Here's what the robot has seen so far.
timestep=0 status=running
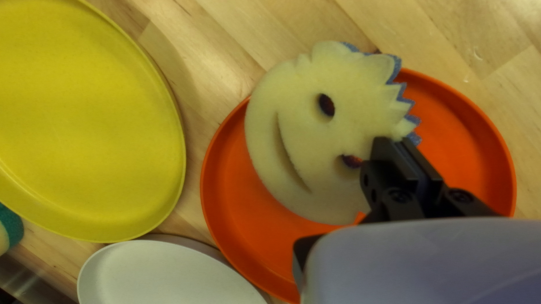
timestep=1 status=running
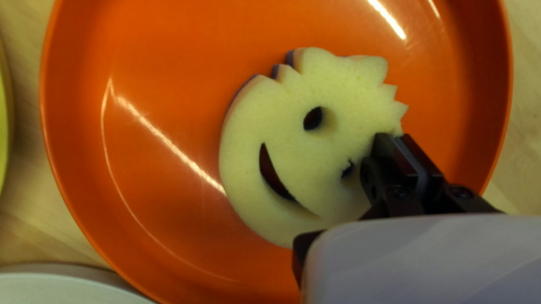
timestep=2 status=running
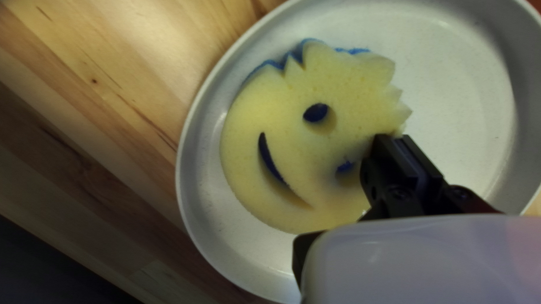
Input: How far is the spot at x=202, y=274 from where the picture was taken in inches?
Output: 10.0 in
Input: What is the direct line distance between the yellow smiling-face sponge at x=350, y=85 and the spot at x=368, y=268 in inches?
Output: 3.9 in
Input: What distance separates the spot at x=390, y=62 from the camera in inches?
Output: 5.6 in
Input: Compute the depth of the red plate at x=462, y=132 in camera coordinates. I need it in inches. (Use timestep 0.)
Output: 8.9 in
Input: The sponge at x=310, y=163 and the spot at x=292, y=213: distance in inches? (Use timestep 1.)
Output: 1.2 in
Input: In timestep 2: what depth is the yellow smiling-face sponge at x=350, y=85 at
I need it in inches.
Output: 5.8 in
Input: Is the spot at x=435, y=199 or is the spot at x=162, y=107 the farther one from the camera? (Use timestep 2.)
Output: the spot at x=162, y=107
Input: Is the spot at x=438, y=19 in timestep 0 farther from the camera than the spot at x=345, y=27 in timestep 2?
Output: yes
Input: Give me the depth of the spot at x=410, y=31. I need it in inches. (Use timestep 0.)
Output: 8.2 in
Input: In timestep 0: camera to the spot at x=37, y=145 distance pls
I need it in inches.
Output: 12.1 in
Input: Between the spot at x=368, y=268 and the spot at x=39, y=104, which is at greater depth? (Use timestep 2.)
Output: the spot at x=39, y=104
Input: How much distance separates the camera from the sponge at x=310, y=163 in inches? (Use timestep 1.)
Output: 6.2 in
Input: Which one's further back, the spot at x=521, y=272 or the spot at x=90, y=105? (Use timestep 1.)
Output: the spot at x=90, y=105
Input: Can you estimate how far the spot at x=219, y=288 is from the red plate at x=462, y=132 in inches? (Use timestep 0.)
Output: 11.6 in
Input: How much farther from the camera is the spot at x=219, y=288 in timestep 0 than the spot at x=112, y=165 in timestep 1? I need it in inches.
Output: 7.0 in
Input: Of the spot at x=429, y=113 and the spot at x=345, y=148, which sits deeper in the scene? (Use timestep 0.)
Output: the spot at x=429, y=113
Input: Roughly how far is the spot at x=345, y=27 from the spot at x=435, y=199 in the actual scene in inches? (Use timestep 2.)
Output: 4.1 in
